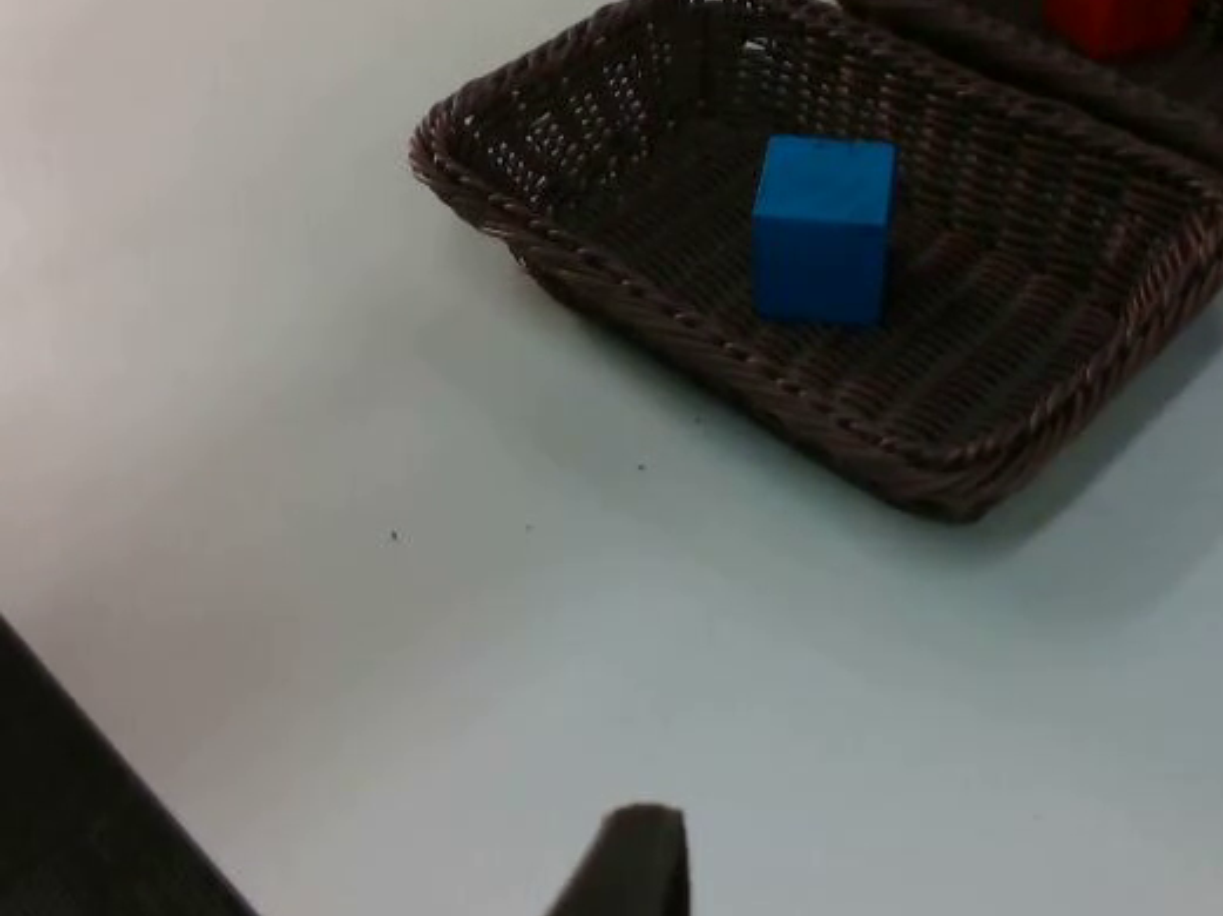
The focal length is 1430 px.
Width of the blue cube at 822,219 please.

about 49mm

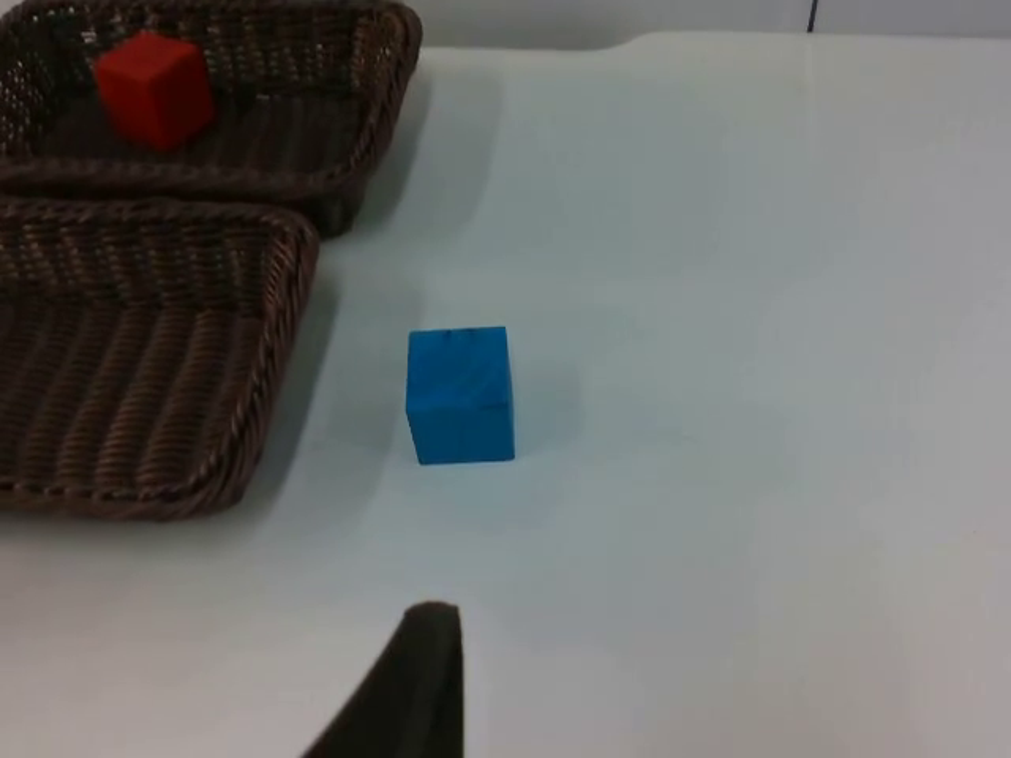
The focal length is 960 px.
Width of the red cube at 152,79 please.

about 70mm

